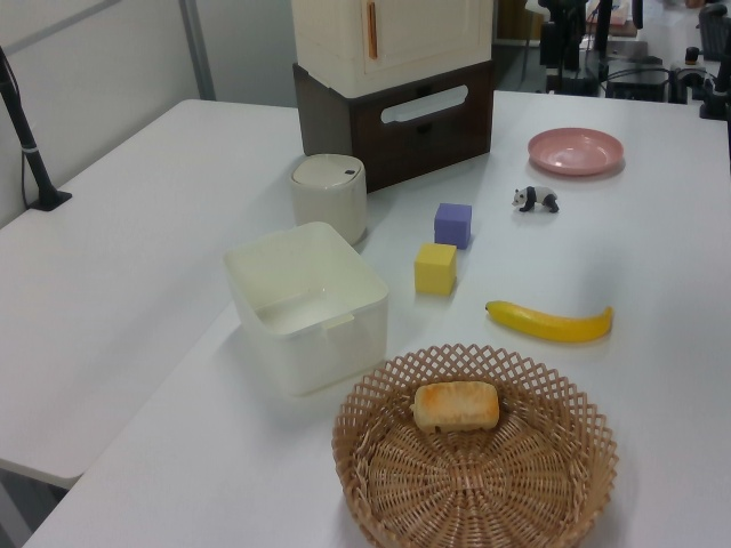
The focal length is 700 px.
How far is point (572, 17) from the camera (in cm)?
102.1
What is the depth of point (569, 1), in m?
0.975
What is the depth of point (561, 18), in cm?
98.8
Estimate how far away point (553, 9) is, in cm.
98.7
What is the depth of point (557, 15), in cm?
98.8
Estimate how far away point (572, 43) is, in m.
1.082
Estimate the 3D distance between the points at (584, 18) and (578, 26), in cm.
4.8
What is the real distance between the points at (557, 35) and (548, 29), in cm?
1.6
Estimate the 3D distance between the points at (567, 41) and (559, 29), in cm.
4.0
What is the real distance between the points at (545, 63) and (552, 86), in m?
0.044
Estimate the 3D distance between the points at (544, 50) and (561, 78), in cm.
5.6
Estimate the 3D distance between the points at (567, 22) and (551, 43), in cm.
5.0
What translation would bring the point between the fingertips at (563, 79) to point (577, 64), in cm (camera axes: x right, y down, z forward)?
2.8, -2.9, 2.1
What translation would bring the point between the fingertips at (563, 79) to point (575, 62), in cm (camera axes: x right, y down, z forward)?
2.4, -3.3, 2.1
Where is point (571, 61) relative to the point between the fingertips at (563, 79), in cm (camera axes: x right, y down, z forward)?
1.9, -3.5, 2.3
